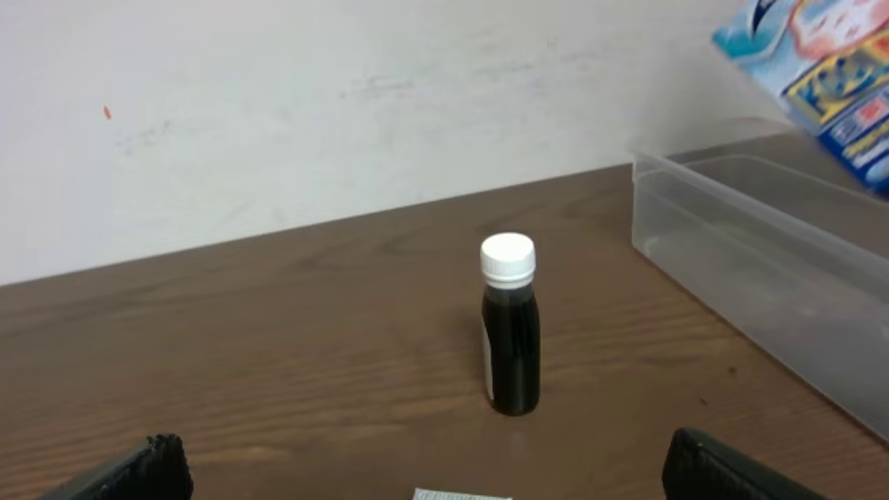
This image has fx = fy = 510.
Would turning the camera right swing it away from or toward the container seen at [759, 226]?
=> Toward.
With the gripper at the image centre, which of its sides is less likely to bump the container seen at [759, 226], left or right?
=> Left.
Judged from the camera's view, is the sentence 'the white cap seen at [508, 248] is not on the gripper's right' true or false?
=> False.
